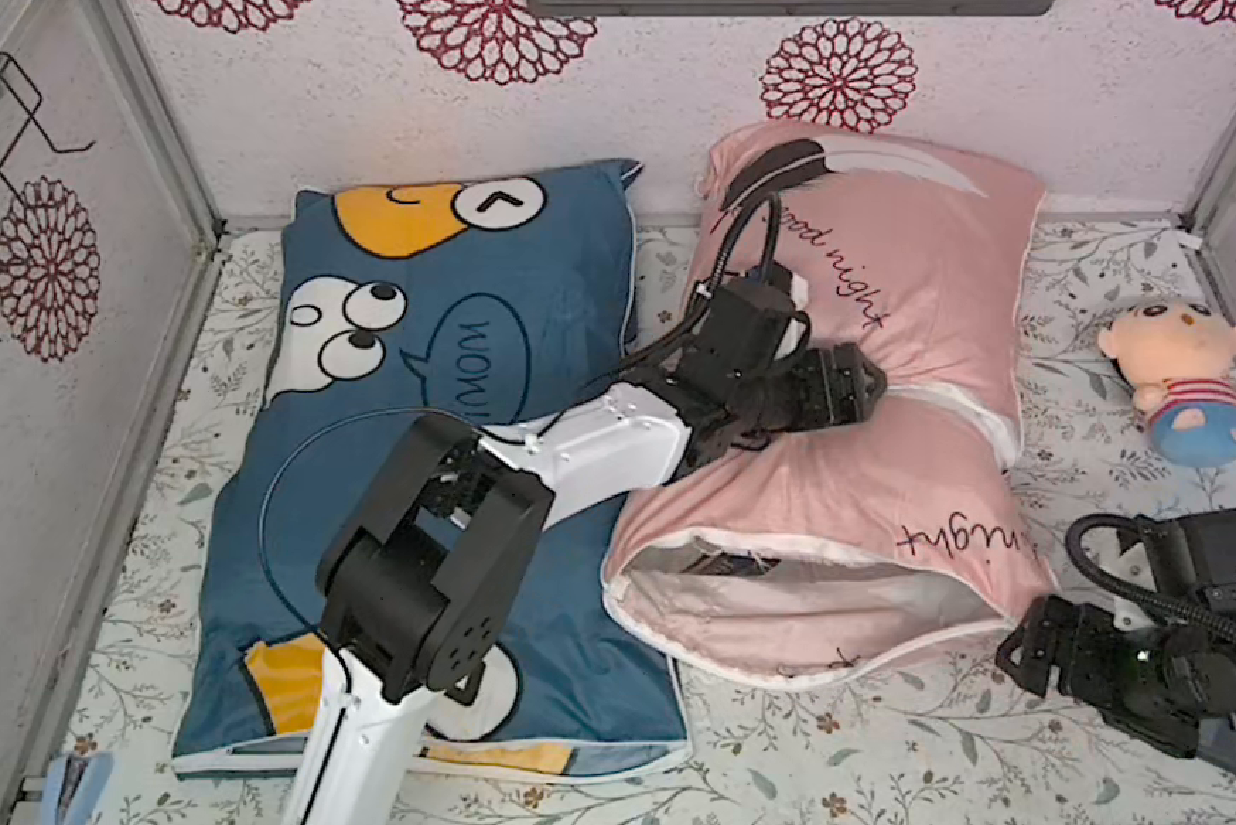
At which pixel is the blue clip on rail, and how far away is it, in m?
(75, 784), 0.821 m
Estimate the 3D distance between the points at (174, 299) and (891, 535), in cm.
87.5
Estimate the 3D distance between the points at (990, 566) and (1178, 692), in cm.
16.5
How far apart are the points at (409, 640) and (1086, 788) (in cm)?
59.2
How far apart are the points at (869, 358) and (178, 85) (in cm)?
78.3
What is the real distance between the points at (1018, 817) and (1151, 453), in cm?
38.5
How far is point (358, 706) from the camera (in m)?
0.583
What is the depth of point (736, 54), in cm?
112.2
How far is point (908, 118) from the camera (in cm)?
119.0
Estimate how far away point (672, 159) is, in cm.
121.8
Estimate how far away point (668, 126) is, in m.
1.195
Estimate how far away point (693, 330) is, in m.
0.799
